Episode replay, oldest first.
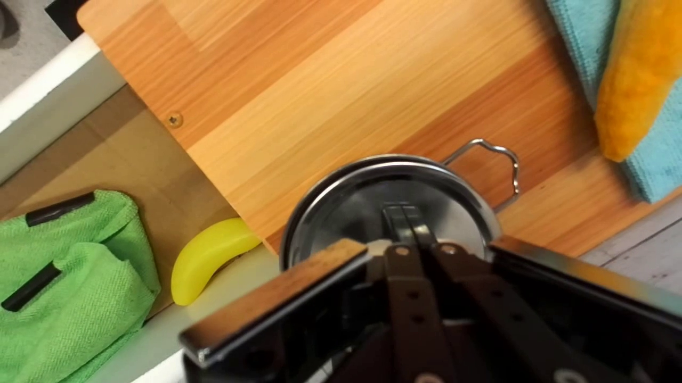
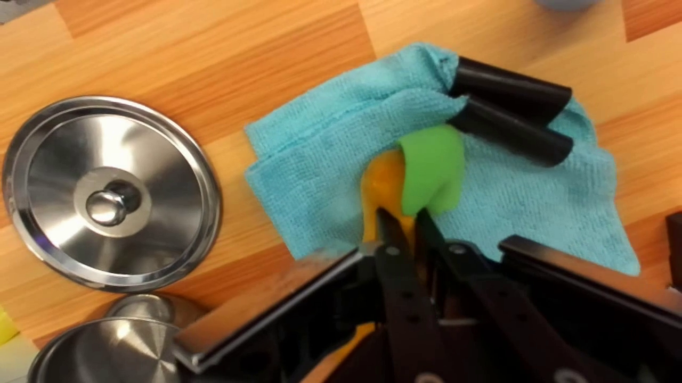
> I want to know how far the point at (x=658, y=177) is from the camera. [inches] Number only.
7.8
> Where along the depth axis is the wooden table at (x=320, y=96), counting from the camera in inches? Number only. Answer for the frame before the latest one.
7.4
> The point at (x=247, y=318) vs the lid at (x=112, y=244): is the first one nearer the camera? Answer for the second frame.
Yes
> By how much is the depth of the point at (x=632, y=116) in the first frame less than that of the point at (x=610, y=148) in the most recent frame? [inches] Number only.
1.2
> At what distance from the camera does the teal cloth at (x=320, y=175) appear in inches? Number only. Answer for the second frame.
6.7
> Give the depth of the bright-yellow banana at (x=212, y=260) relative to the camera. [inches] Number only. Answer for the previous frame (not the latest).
11.4
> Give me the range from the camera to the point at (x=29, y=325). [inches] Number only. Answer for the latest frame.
8.2
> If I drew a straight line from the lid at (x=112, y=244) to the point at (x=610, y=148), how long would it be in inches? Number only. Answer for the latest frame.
9.9
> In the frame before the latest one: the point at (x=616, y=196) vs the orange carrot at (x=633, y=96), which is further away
point at (x=616, y=196)
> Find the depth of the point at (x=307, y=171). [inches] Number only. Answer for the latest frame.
6.7
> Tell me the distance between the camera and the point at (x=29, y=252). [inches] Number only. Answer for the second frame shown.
7.7
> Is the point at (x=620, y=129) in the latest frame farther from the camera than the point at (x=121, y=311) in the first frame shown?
No
